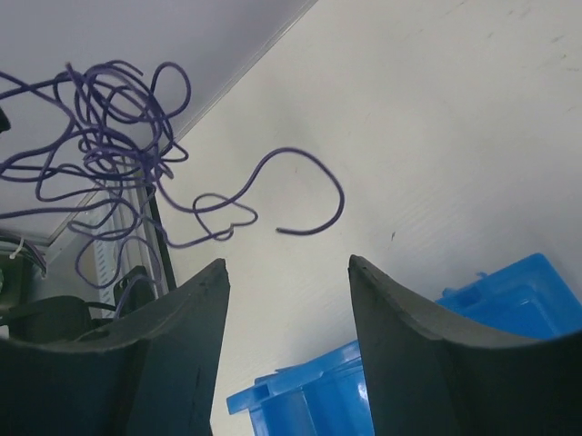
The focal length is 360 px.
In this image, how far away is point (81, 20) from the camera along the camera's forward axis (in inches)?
16.05

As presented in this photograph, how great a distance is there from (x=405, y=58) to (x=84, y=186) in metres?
0.565

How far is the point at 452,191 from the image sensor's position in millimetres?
286

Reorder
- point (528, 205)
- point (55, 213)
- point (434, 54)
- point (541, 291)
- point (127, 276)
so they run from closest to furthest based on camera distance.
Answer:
1. point (541, 291)
2. point (528, 205)
3. point (434, 54)
4. point (127, 276)
5. point (55, 213)

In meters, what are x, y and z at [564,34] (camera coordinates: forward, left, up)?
(0.263, -0.203, 0.140)

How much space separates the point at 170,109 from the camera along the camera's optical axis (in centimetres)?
55.3

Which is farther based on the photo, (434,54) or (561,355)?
(434,54)

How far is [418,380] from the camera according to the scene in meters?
0.071

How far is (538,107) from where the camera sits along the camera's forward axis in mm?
262

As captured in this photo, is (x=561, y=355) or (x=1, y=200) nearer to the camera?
(x=561, y=355)

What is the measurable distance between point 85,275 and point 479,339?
65.7cm

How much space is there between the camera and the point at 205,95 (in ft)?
1.763

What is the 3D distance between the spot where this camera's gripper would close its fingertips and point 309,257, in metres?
0.202

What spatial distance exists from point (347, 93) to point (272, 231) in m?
0.163

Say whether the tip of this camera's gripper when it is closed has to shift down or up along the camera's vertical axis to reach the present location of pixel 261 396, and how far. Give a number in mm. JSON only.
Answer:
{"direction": "down", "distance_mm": 91}

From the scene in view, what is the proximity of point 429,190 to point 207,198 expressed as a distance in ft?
0.898

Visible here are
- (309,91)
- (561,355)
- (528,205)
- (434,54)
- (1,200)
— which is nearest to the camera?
(561,355)

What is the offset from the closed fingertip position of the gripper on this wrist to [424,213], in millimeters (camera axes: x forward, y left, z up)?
(146, -111, 25)

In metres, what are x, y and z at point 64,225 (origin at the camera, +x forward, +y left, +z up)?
(0.663, 0.430, -0.006)

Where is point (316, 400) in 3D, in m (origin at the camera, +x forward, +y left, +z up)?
(0.309, -0.021, -0.156)

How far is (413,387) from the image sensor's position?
0.075 meters

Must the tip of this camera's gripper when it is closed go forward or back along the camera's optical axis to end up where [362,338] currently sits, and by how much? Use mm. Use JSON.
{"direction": "back", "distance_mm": 22}

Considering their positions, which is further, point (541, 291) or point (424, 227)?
point (424, 227)

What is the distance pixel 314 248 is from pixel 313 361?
15.4 cm

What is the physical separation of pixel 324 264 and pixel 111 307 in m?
0.320

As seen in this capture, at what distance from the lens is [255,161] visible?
16.51 inches

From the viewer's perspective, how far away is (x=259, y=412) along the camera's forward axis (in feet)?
0.924
